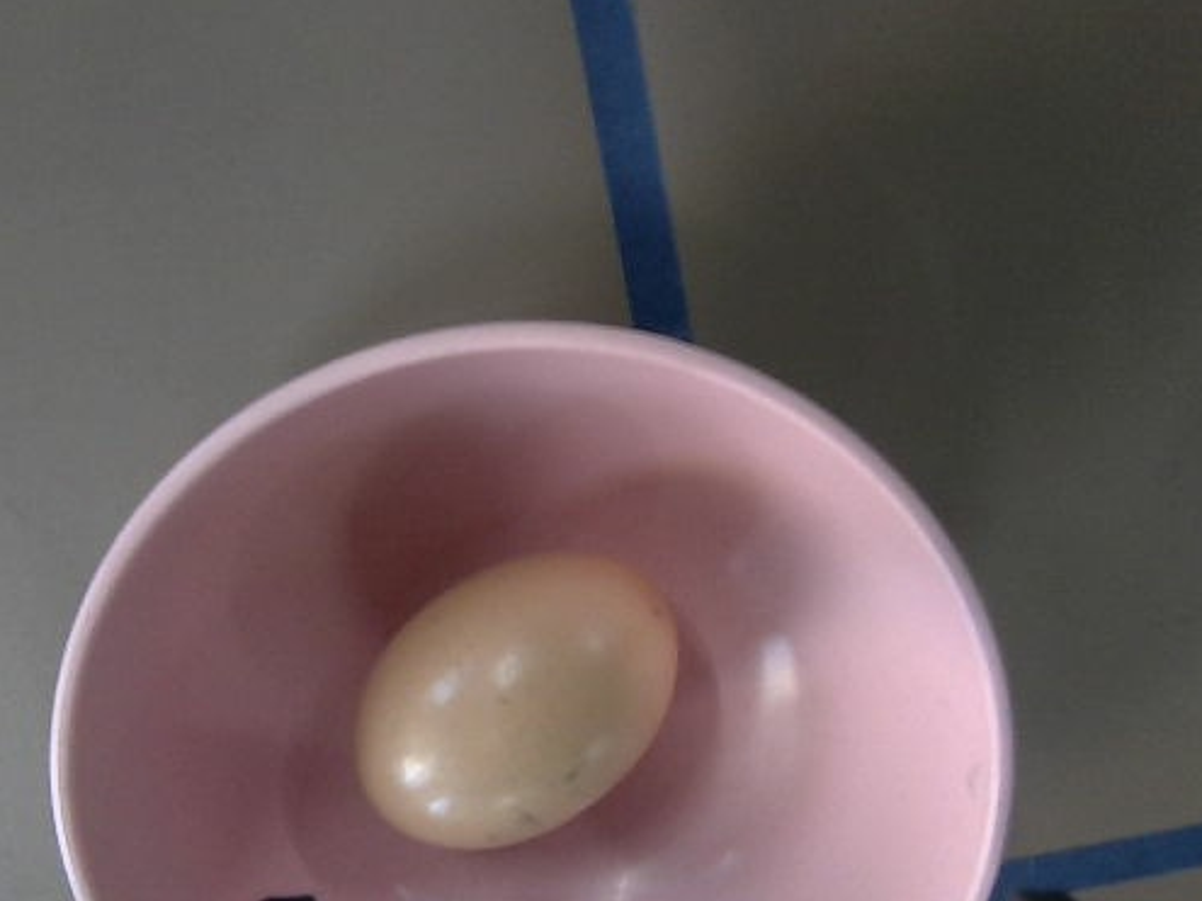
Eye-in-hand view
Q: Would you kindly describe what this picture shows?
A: The picture shows a smooth, beige egg-shaped object resting inside a pink bowl on a grey surface marked with blue tape.
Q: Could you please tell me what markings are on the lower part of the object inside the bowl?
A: Small dark smudges
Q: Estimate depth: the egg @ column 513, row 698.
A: Approximately 17.8 cm.
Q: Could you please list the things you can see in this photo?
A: There is a pink bowl, a beige egg-shaped object and strips of blue tape on a grey surface.
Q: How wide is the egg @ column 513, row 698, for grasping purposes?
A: 5.7 cm wide.
